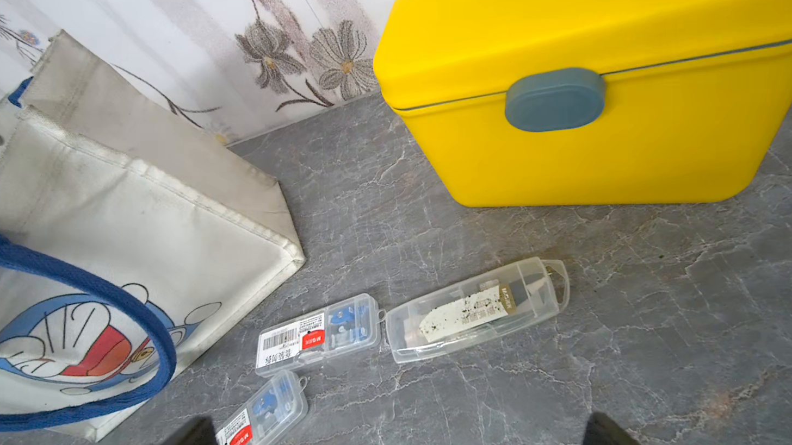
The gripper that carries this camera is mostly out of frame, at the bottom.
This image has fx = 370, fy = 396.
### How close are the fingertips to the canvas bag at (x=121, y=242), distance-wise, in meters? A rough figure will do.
0.28 m

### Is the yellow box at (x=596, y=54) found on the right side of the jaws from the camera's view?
yes

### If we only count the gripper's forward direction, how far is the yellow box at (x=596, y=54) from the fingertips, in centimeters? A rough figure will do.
12 cm

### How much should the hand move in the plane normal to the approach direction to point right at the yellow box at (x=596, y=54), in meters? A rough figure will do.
0.09 m right, 0.08 m up

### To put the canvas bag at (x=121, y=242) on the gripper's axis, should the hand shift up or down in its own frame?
down

